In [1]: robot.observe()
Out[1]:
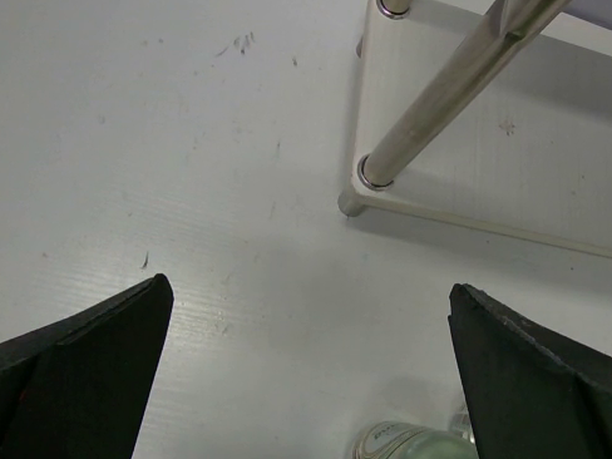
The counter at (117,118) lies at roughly 40cm from the camera.
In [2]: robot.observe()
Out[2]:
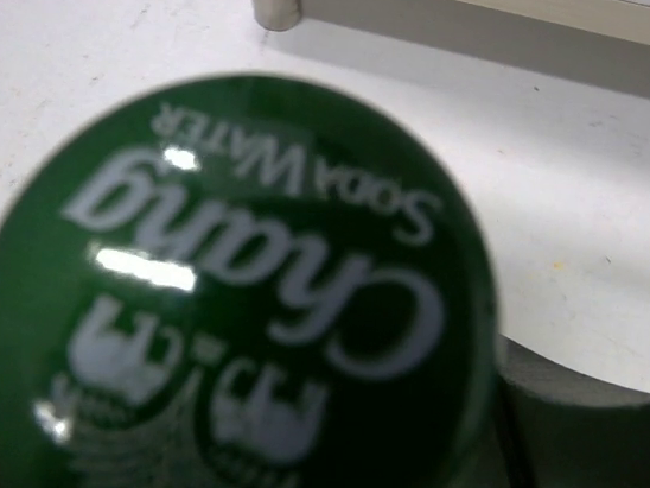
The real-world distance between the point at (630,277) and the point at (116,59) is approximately 25cm.
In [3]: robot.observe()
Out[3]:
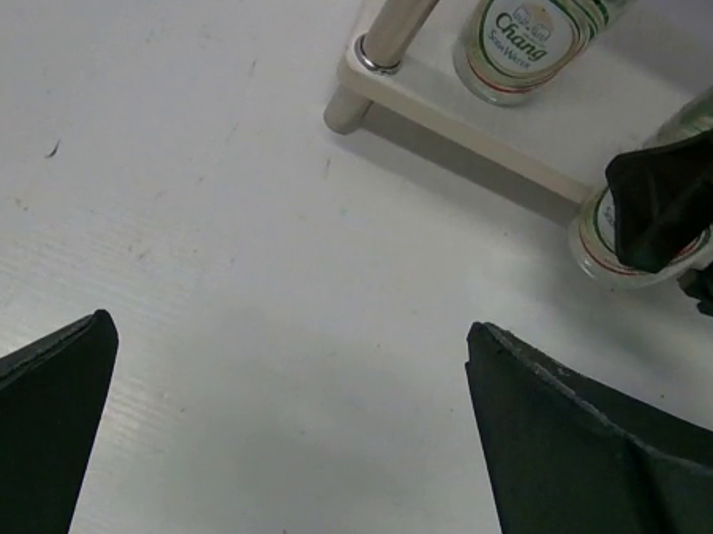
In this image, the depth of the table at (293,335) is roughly 35cm.
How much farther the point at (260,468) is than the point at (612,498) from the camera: 23cm.
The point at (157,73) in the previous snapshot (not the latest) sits 22cm from the camera.
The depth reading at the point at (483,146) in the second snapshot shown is 21cm.
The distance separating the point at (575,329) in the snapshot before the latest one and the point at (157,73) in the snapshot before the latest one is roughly 22cm.
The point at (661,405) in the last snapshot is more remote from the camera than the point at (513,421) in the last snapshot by 31cm.
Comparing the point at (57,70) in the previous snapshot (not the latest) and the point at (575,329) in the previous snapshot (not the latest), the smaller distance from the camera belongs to the point at (575,329) in the previous snapshot (not the latest).
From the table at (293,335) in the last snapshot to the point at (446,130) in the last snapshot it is 15cm.
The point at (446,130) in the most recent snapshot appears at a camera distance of 37cm.
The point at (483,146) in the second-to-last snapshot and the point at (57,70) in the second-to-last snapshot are 20cm apart.
